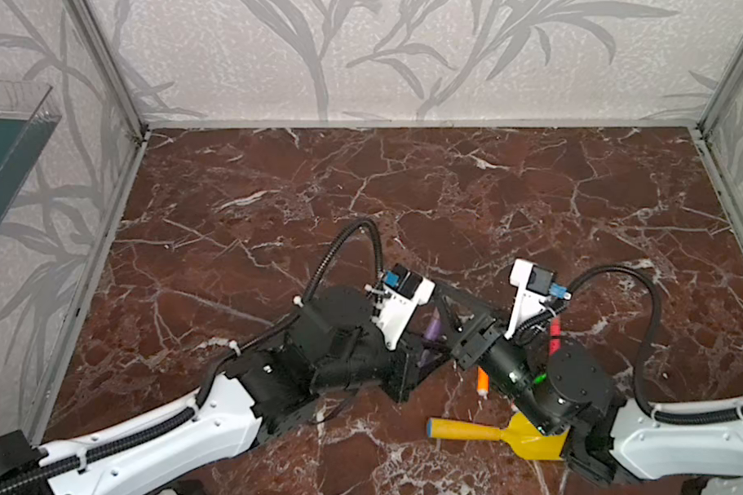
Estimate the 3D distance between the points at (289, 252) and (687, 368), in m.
0.665
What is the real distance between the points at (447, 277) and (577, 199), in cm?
30.1
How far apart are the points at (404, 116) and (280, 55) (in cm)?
29.0
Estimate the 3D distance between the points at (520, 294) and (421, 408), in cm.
29.3
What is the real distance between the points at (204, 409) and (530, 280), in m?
0.371
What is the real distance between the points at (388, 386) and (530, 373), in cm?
16.2
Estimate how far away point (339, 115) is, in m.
1.270
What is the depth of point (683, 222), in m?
1.091
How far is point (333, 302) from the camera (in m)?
0.616
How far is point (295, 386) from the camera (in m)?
0.608
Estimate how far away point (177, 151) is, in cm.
120.3
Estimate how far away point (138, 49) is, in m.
1.133
